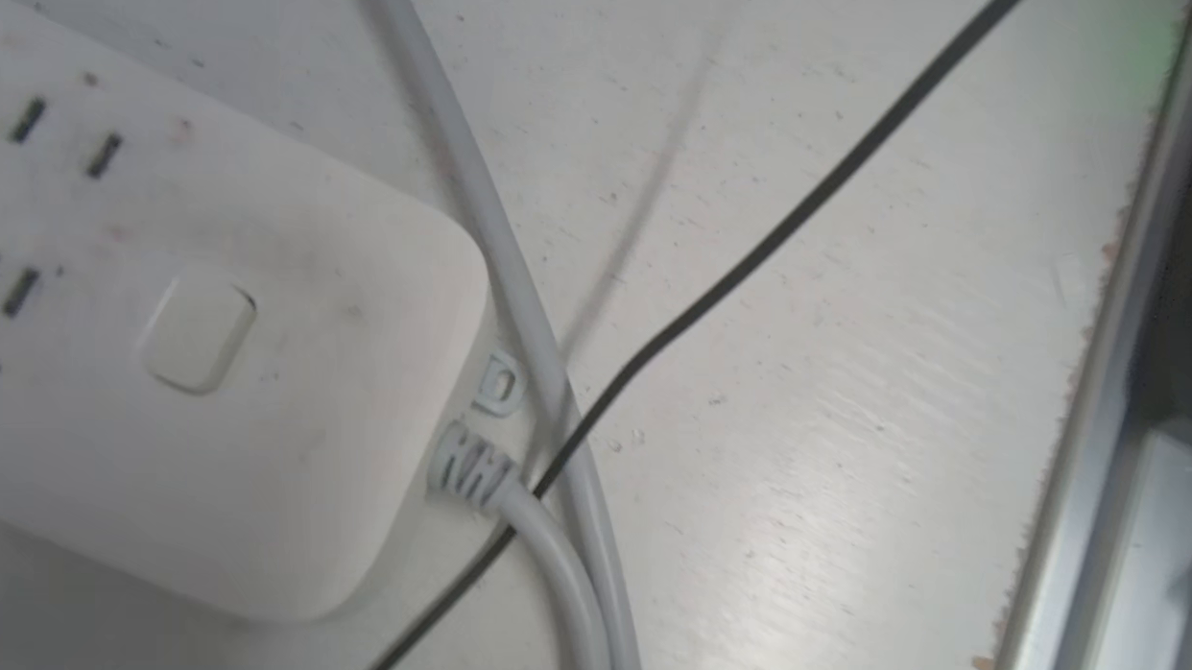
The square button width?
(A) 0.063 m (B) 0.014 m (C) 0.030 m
B
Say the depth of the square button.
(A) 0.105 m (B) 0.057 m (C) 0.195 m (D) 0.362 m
A
